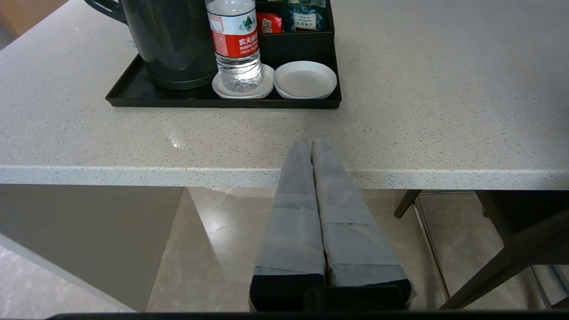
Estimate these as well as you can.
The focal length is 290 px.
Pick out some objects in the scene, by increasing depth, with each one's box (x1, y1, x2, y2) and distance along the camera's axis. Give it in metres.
1. clear plastic water bottle: [205, 0, 261, 92], 0.363 m
2. dark gray electric kettle: [85, 0, 217, 90], 0.398 m
3. white round paper lid: [212, 64, 275, 99], 0.444 m
4. black tray: [106, 0, 341, 108], 0.467 m
5. white round paper lid: [274, 61, 337, 99], 0.468 m
6. red packet: [256, 12, 282, 34], 0.476 m
7. dark brown chair: [395, 190, 569, 309], 0.555 m

